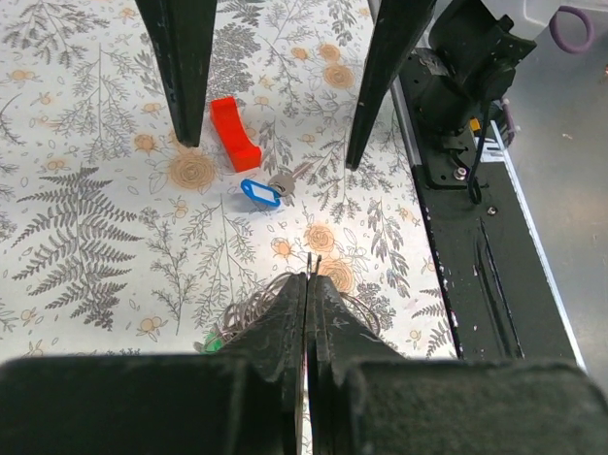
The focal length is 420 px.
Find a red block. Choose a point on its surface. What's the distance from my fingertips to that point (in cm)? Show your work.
Where the fingertips would meet: pixel (312, 285), depth ~ 14.9 cm
Red block: pixel (243, 152), depth ~ 41.2 cm
Ahead = object depth - fingertip depth = 41.2 - 14.9 = 26.3 cm
Right of the fingertips ~ -7.2 cm
Down from the fingertips ~ -9.7 cm
Total distance = sqrt(ahead**2 + right**2 + down**2) = sqrt(26.3**2 + (-7.2)**2 + (-9.7)**2) = 28.9 cm
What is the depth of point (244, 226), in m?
0.40
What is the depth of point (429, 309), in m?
0.40
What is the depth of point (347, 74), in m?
0.51
